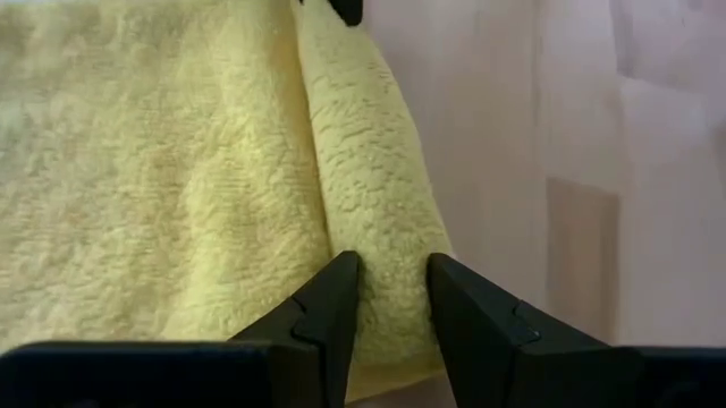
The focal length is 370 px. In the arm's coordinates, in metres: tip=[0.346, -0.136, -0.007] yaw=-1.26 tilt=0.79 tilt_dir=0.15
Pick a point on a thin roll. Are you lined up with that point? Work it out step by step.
Thin roll: at (363, 170)
Going straight down, the gripper lands at: (400, 271)
Offset right in the picture ≈ -0.013 m
Offset up in the picture ≈ 0.025 m
Picture right, in the arm's axes = (cos(yaw), sin(yaw)) = (cos(-1.26), sin(-1.26)) = (0.306, -0.952)
Picture up, in the arm's axes = (-sin(yaw), cos(yaw)) = (0.952, 0.306)
Move = offset right × picture right + offset up × picture up = -0.013 × (0.306, -0.952) + 0.025 × (0.952, 0.306) = (0.020, 0.020) m
New position = tip + move = (0.346, -0.136) + (0.020, 0.020) = (0.366, -0.116) m
Distance to move = √(0.020² + 0.020²) = 0.028 m
Lined up (within 0.02 m)? 0.028 ≥ 0.02, so no
